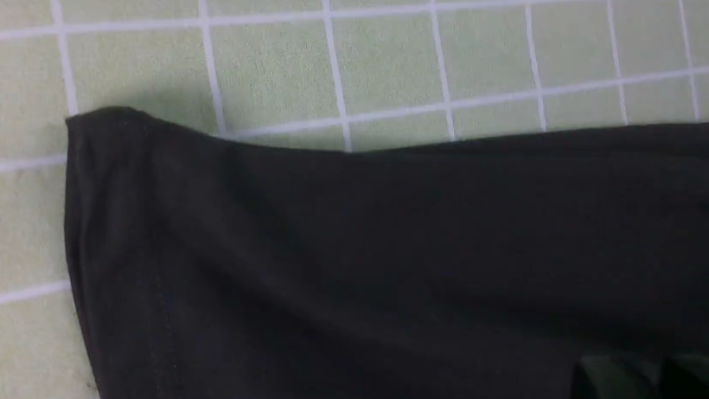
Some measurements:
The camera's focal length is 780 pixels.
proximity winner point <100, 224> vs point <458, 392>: point <100, 224>
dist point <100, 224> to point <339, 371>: 0.099 metres
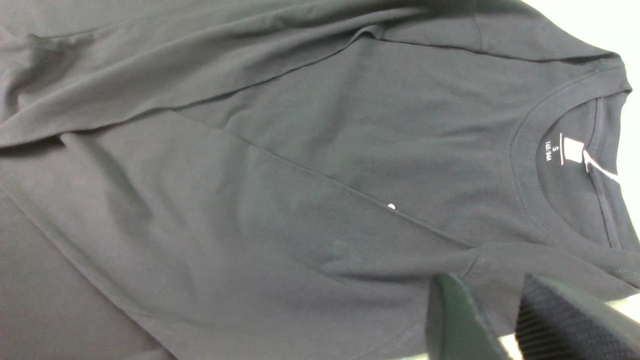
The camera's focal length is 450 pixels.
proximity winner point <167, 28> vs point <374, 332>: point <374, 332>
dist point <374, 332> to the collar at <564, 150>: 0.224 metres
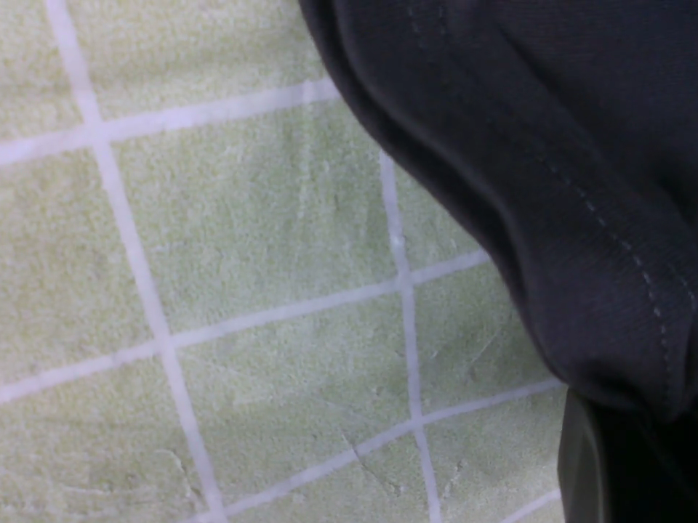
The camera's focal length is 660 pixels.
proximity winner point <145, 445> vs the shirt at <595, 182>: the shirt at <595, 182>
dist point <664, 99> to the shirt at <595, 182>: 0.038 metres
